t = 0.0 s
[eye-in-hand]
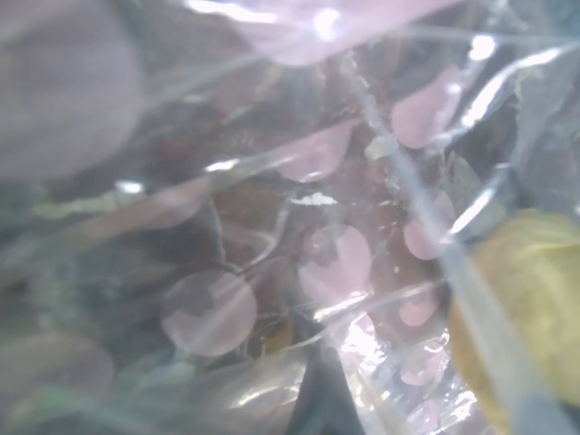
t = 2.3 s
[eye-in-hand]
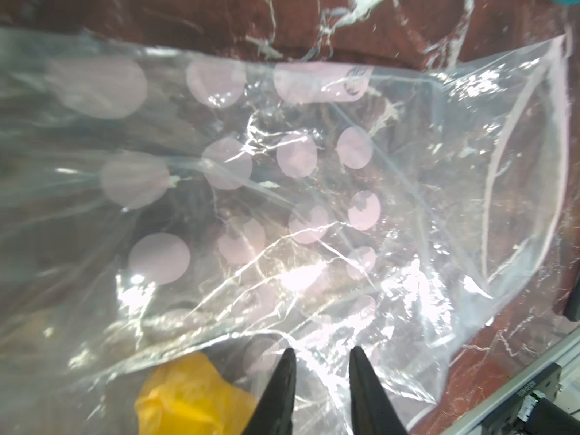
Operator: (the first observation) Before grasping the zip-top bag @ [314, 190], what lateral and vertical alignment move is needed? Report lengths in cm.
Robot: 0.3 centimetres left; 6.0 centimetres up
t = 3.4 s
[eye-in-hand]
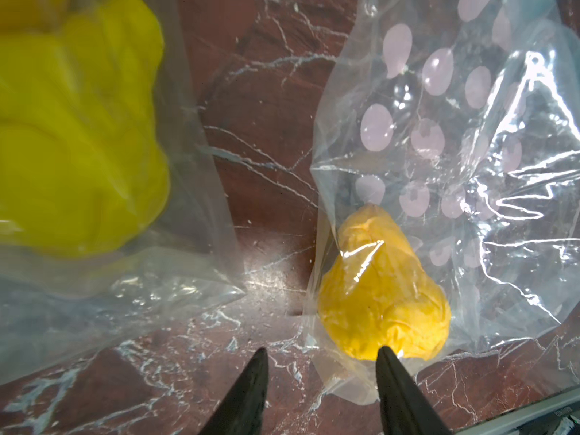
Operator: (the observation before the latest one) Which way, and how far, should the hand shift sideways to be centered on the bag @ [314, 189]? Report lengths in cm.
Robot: 0.6 centimetres left
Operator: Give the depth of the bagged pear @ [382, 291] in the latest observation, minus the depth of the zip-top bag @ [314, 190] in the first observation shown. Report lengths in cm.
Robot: 4.8 centimetres
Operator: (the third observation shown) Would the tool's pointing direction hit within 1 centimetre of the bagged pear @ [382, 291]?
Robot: nope
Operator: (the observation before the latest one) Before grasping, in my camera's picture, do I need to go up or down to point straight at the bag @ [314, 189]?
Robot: up
